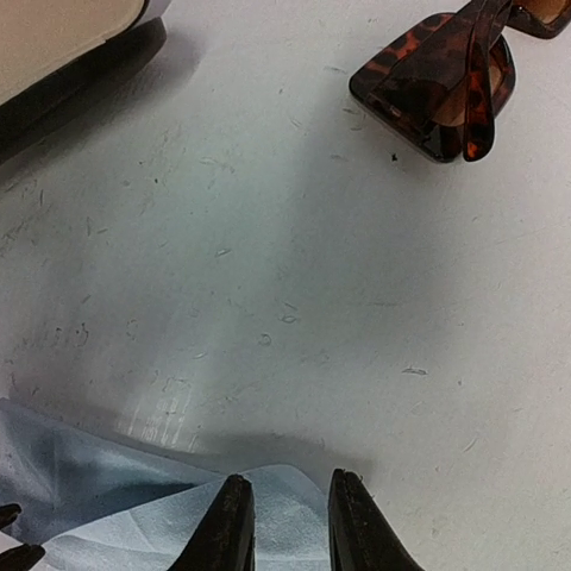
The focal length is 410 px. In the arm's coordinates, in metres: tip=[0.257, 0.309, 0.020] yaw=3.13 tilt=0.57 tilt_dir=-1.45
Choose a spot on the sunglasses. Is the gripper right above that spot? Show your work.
Sunglasses: pixel (441, 91)
Where the gripper would land: (299, 457)
Error right in the image ≈ 0.047 m
Error up in the image ≈ 0.111 m
Image right, in the arm's axes = (cos(yaw), sin(yaw)) = (cos(3.13), sin(3.13)) = (-1.000, 0.012)
Image up, in the arm's axes = (-sin(yaw), cos(yaw)) = (-0.012, -1.000)
Move = error right × image right + error up × image up = 0.047 × (-1.000, 0.012) + 0.111 × (-0.012, -1.000) = (-0.048, -0.110) m
Goal = tip + move = (0.257, 0.309) + (-0.048, -0.110) = (0.209, 0.199) m
Distance to move = √((-0.048)² + (-0.110)²) = 0.120 m
Lined up (within 0.02 m)? 0.120 ≥ 0.02, so no
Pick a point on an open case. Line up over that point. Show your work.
Open case: pixel (13, 60)
Where the gripper would land: (299, 457)
Error right in the image ≈ -0.120 m
Error up in the image ≈ 0.155 m
Image right, in the arm's axes = (cos(yaw), sin(yaw)) = (cos(3.13), sin(3.13)) = (-1.000, 0.012)
Image up, in the arm's axes = (-sin(yaw), cos(yaw)) = (-0.012, -1.000)
Move = error right × image right + error up × image up = -0.120 × (-1.000, 0.012) + 0.155 × (-0.012, -1.000) = (0.118, -0.156) m
Goal = tip + move = (0.257, 0.309) + (0.118, -0.156) = (0.375, 0.153) m
Distance to move = √(0.118² + (-0.156)²) = 0.196 m
Already lined up (within 0.02 m)? 0.196 ≥ 0.02, so no
